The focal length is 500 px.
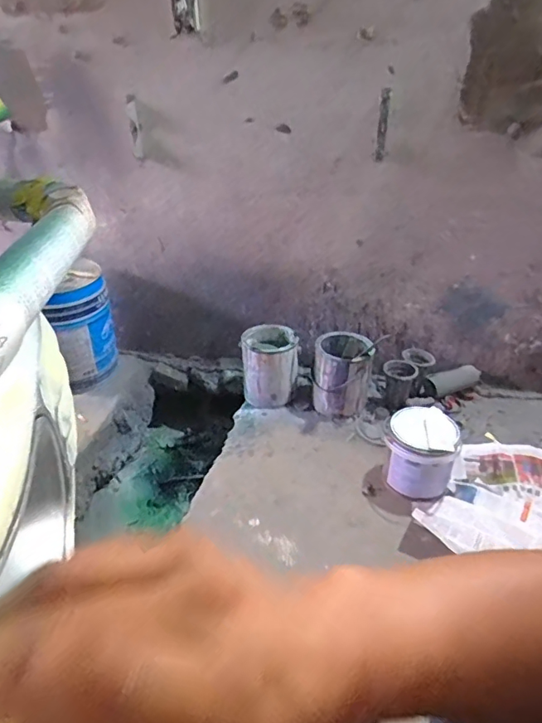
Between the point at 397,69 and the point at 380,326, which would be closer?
the point at 397,69

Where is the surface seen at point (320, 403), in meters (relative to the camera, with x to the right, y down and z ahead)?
(0.143, 0.121, 1.458)

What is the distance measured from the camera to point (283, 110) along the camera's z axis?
130.1 centimetres

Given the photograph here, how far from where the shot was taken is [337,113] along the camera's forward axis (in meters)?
1.39

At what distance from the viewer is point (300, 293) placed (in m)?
1.57

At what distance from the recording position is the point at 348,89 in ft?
4.25

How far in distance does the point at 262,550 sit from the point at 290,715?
3.147 ft

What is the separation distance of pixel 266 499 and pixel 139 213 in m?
0.94

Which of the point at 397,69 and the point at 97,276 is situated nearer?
the point at 397,69

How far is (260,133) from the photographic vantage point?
133.0 cm

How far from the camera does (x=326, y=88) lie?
1312 mm

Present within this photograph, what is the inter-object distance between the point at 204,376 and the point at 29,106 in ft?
3.09

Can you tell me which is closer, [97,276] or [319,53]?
[319,53]

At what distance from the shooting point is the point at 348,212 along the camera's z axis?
1379 millimetres

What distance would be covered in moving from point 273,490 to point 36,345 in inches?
34.80

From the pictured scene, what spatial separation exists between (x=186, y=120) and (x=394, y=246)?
0.66 m

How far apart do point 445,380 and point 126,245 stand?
1.07m

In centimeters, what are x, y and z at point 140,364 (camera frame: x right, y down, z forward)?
(-44.1, 1.0, 169.7)

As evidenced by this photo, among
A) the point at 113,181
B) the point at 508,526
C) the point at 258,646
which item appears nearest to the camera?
the point at 258,646

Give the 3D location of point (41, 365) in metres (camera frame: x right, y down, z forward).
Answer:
(-0.164, 0.003, 0.360)

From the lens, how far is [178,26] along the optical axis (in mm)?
1200

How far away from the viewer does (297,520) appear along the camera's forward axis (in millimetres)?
1091

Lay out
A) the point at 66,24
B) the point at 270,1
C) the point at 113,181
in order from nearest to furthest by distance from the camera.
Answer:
the point at 270,1 < the point at 66,24 < the point at 113,181
